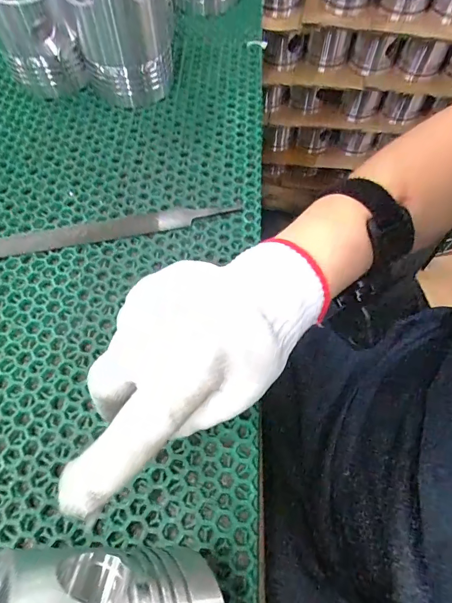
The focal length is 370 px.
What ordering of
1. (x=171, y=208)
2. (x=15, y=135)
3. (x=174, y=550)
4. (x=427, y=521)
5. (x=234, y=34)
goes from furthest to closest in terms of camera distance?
(x=234, y=34), (x=15, y=135), (x=171, y=208), (x=427, y=521), (x=174, y=550)

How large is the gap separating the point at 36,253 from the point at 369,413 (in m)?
0.315

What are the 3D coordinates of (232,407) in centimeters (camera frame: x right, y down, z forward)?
(0.3, 5.2, 17.8)

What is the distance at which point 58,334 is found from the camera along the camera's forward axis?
26.8cm

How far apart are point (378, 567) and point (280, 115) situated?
0.853 metres

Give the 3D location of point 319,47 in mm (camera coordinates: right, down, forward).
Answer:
(182, -491, 758)

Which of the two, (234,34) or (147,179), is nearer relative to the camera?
(147,179)

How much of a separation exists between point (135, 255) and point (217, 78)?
0.755 feet

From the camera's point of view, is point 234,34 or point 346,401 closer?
point 346,401

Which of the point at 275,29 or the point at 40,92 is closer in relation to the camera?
the point at 40,92

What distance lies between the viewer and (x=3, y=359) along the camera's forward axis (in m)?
0.259

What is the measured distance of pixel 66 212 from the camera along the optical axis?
321mm

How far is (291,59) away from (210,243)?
67.0cm

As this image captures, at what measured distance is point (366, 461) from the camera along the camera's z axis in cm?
31.6

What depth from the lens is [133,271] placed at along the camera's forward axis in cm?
29.6

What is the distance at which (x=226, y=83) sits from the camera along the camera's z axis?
0.401 m

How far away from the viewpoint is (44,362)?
258 mm

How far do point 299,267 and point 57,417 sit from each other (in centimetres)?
18.2

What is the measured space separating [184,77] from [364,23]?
0.485m

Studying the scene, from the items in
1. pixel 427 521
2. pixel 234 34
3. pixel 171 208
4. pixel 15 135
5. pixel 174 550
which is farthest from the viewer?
pixel 234 34

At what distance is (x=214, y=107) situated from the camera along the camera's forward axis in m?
0.387

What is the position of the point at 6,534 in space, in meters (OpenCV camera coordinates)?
(-0.127, 0.135, 0.207)

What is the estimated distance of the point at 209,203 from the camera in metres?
0.329
